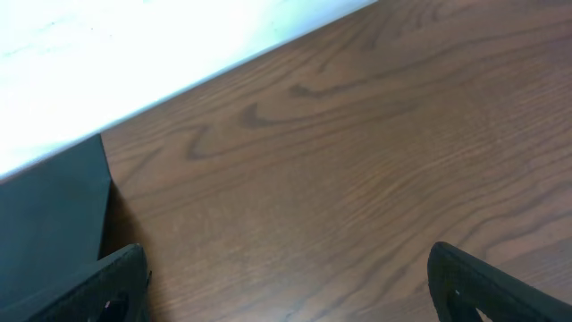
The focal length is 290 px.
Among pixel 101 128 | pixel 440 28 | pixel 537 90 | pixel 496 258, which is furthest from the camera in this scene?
pixel 101 128

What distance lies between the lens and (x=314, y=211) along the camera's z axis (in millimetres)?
352

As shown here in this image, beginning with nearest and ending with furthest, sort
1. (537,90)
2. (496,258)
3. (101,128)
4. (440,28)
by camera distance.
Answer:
(496,258) → (537,90) → (440,28) → (101,128)

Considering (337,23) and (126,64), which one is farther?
(337,23)

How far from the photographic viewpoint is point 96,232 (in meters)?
0.359

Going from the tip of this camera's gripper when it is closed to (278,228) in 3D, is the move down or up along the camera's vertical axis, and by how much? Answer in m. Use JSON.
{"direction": "down", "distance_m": 0.050}

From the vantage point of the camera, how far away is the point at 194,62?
402 mm

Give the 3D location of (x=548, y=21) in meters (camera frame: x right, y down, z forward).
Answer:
(0.317, -0.164, 0.345)

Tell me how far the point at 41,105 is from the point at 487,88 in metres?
0.562

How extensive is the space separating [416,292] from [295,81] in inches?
11.51

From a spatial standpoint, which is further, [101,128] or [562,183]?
[101,128]

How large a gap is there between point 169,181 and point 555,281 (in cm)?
45.4

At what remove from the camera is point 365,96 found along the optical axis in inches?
14.55

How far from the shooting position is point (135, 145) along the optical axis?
0.421 metres

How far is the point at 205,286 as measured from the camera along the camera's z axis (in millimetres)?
359

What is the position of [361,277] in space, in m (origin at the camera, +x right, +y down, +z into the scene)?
(0.088, 0.134, 0.327)

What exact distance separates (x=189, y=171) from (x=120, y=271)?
322 millimetres

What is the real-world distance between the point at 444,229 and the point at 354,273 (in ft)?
0.366

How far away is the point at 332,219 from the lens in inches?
13.62

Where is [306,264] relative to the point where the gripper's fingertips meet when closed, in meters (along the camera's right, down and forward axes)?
(0.027, 0.089, 0.247)

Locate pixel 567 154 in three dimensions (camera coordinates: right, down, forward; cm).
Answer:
(30.9, -0.5, 31.2)

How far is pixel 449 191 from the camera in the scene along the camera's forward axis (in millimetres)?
328

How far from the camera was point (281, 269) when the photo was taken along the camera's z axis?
34.6 centimetres

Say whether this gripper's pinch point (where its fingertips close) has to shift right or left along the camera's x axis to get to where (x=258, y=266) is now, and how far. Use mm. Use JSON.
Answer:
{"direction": "left", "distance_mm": 30}

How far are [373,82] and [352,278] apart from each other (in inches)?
9.46

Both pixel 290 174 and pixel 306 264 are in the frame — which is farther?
pixel 290 174

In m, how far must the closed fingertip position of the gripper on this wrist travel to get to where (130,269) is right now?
0.047
